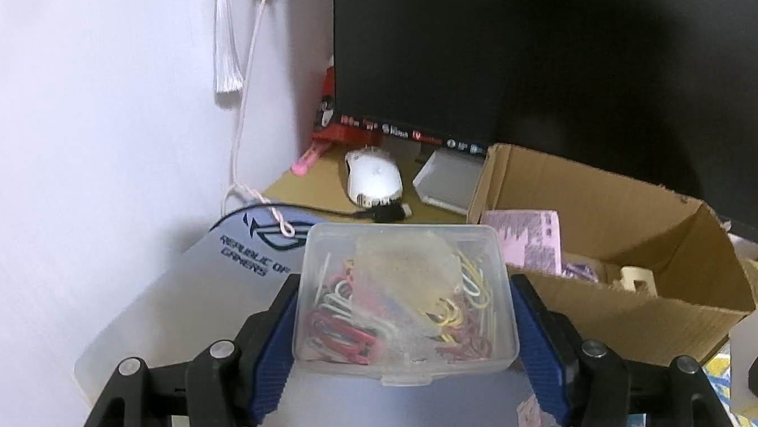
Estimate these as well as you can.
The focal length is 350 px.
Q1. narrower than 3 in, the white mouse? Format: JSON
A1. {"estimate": true}

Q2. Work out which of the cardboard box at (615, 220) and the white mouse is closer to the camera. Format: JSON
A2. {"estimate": "cardboard box"}

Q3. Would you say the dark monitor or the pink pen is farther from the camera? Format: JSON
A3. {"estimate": "pink pen"}

